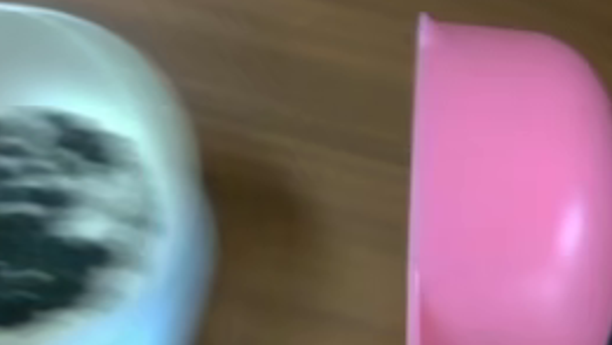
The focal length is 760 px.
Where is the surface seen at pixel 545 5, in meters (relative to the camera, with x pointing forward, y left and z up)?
(0.489, -0.157, 0.110)

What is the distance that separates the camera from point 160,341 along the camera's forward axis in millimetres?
416

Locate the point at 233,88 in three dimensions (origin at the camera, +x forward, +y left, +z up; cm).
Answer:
(47.8, 4.1, 5.0)

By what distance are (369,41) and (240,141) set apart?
4.05 inches

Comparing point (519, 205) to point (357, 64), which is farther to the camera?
point (357, 64)

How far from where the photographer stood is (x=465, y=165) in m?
0.114

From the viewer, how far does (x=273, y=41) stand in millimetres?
487

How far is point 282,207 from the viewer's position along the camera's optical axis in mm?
455

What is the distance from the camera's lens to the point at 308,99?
0.475 metres

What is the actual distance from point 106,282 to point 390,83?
0.203 meters

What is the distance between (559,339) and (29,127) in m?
0.364

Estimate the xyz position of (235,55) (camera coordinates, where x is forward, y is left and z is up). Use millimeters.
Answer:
(485, 40, 71)

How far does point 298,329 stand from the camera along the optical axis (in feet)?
1.423

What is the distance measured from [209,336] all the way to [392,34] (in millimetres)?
216

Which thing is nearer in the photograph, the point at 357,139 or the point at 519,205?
the point at 519,205

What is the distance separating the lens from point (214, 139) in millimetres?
469

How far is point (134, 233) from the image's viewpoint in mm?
409

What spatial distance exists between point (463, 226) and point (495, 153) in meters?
0.013

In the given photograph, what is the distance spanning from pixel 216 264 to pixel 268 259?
0.029m

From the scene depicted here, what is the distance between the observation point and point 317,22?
0.490 metres
